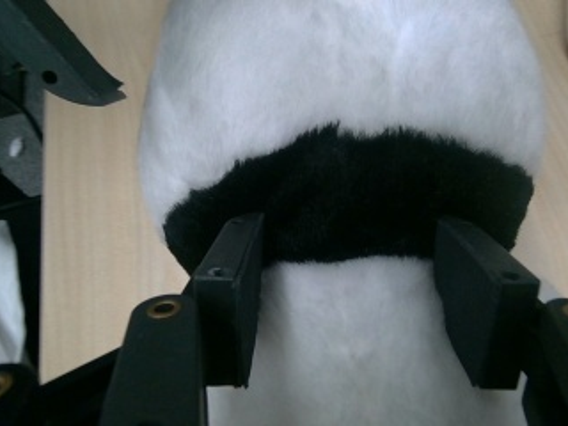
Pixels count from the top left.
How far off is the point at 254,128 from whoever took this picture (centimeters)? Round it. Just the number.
10
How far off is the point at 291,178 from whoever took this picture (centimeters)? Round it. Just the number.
10
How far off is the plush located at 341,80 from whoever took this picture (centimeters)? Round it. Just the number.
10
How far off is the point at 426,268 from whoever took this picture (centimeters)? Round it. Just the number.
9
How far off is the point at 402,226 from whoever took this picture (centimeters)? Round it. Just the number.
10
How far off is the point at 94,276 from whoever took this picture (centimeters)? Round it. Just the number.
21
